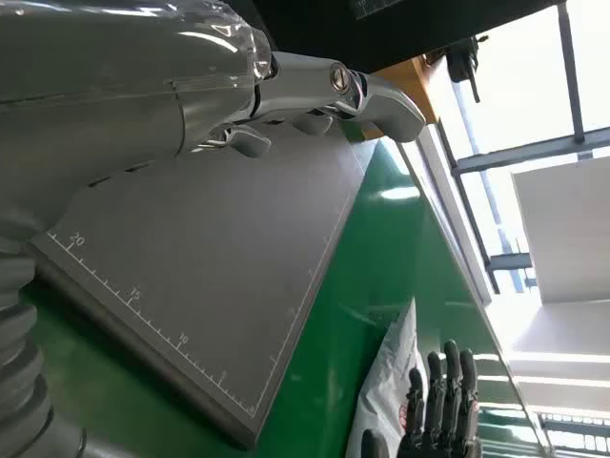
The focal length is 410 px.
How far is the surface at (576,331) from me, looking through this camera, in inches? It's roughly 109.8 in from the lens.
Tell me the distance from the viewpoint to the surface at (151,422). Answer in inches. Approximately 10.6 in.
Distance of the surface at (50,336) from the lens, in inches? Roughly 9.0 in from the viewpoint.
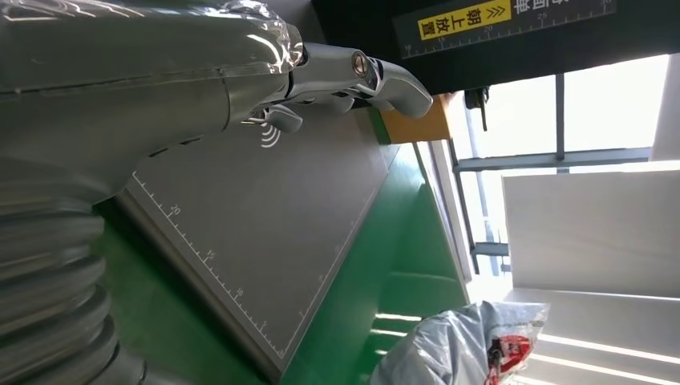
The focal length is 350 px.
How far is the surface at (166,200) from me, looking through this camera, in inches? It's roughly 9.6 in from the lens.
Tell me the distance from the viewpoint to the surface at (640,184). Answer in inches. Approximately 89.1 in.
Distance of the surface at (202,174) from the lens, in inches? Roughly 10.7 in from the viewpoint.
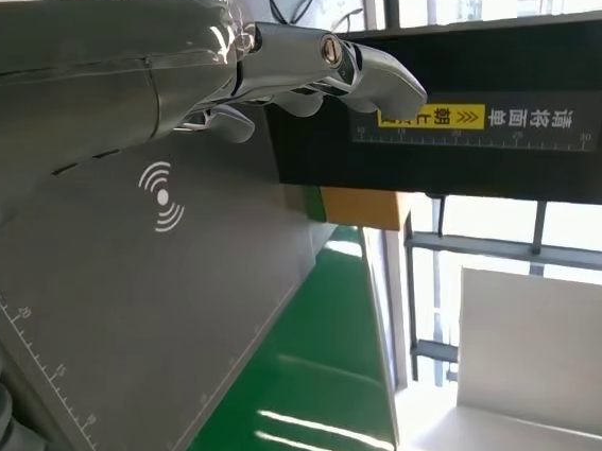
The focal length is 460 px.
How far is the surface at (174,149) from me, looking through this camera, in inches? It's roughly 14.0 in from the lens.
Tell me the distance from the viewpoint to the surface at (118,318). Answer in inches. Approximately 12.4 in.
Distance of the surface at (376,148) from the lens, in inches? Roughly 16.5 in from the viewpoint.
